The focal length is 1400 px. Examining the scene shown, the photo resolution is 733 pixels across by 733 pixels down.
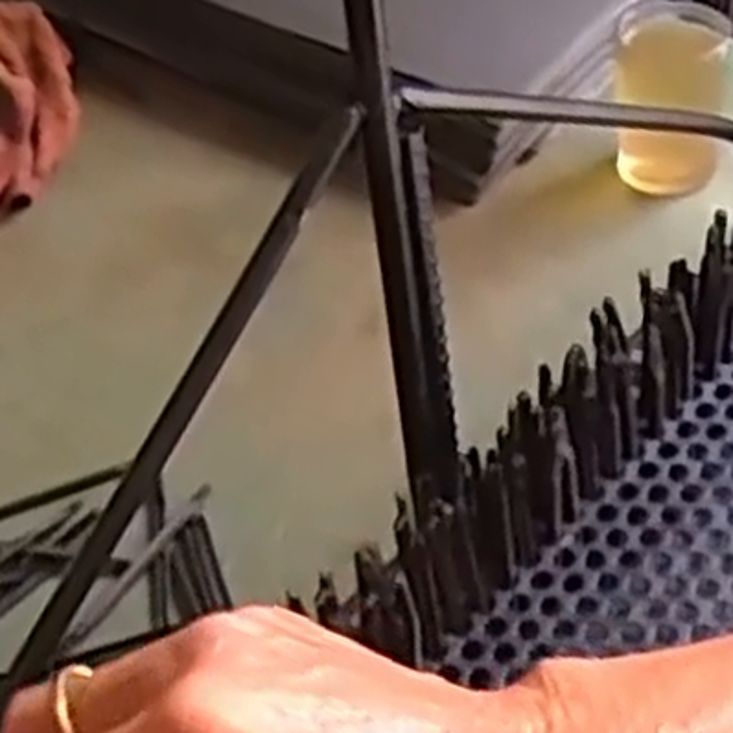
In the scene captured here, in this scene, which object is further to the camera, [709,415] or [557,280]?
[557,280]

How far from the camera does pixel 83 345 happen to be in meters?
0.691

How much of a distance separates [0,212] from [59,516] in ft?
0.780

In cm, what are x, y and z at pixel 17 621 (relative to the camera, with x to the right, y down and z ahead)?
(-14.0, 10.2, 56.5)

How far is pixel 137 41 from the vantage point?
0.887m

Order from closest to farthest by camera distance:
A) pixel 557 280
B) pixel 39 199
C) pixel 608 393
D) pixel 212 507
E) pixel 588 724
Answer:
pixel 588 724, pixel 608 393, pixel 212 507, pixel 557 280, pixel 39 199

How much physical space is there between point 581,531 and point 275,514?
6.88 inches

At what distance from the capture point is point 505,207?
738mm

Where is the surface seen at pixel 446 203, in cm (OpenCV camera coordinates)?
(4.4, -8.9, 75.8)

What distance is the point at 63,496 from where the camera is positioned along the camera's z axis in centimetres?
61.6

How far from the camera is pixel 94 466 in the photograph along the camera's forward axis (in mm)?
637

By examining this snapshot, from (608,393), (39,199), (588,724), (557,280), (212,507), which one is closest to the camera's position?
(588,724)

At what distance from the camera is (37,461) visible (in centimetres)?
64.1

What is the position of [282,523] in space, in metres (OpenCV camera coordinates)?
(-0.036, 0.067, 0.595)

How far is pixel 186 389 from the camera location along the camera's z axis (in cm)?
66.4

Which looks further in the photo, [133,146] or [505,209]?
[133,146]

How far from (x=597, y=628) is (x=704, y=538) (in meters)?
0.049

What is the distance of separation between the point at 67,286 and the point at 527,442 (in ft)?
1.132

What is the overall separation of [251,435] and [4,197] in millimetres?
229

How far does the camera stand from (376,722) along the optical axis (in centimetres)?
29.4

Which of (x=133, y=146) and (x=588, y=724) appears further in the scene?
(x=133, y=146)

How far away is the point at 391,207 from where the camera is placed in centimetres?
39.7

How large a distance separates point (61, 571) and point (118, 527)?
31 millimetres
